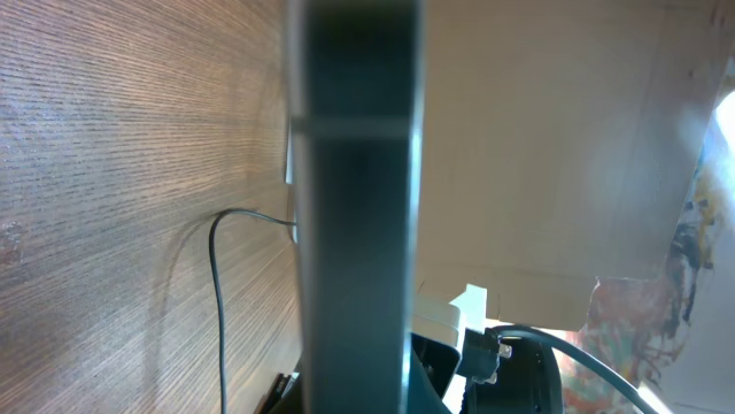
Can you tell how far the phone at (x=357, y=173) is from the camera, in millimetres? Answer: 50
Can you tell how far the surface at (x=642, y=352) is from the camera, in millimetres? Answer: 2394
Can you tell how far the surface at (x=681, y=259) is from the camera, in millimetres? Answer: 2224
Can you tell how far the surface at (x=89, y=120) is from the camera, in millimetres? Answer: 177
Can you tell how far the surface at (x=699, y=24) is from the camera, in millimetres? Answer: 735
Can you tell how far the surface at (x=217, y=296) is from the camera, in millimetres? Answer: 320
